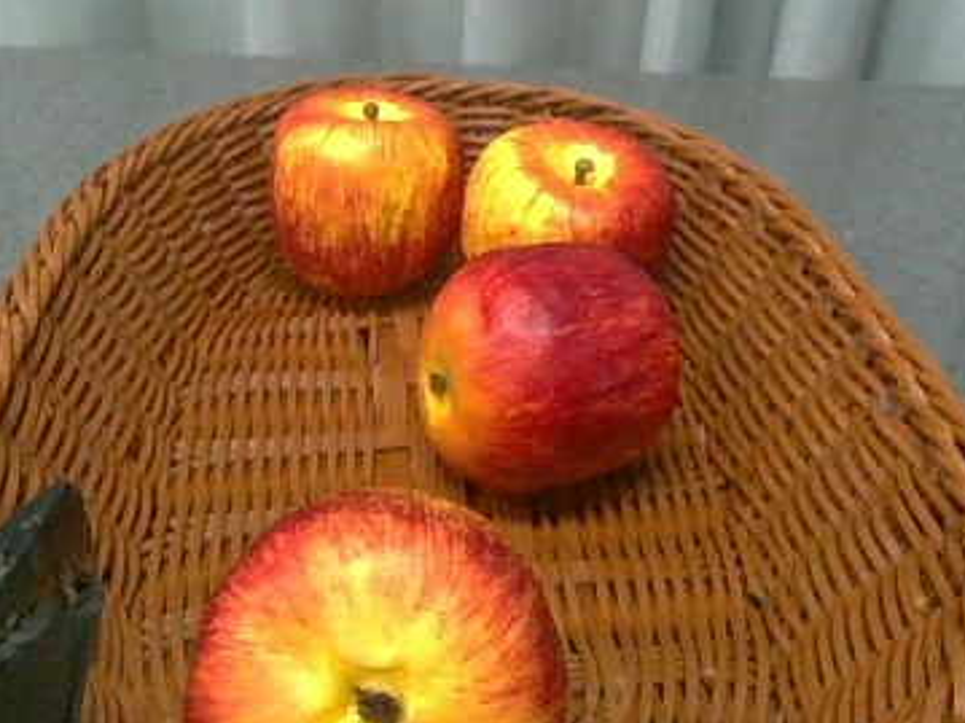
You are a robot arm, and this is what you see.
<question>How much should the hand move in the plane perpendicular to the gripper's axis to point right at the wicker basket @ <829, 495>?</question>
<answer>Right by 3.7 inches, down by 4.6 inches.</answer>
<question>The wicker basket @ <829, 495>: still ahead of the fingertips after they advance 12 inches in the direction they face? Yes or no?</question>
<answer>No.</answer>
